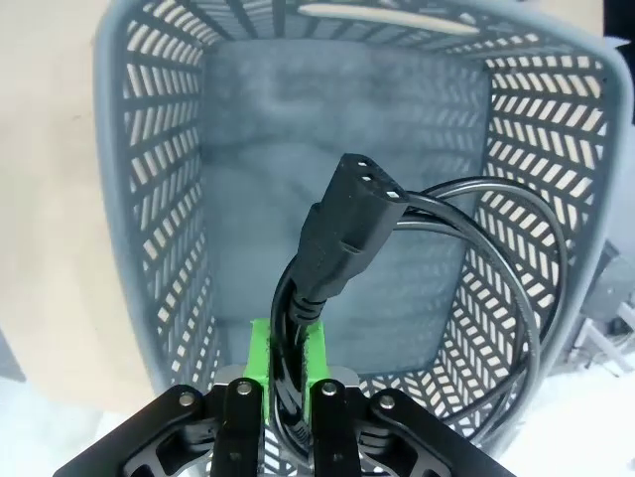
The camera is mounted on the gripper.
Question: Does the spot at pixel (421, 171) appear closer to the camera than the spot at pixel (126, 252) in this picture?
(1) Yes
(2) No
Answer: (2) No

Question: Does the spot at pixel (423, 390) appear closer to the camera than the spot at pixel (140, 93) in this picture?
(1) No
(2) Yes
Answer: (1) No

Question: Does the spot at pixel (32, 362) appear closer to the camera than the spot at pixel (159, 34) in this picture?
(1) No
(2) Yes
Answer: (1) No

Question: Depth estimate for the spot at pixel (311, 297), please.
(1) 12 cm
(2) 6 cm
Answer: (1) 12 cm

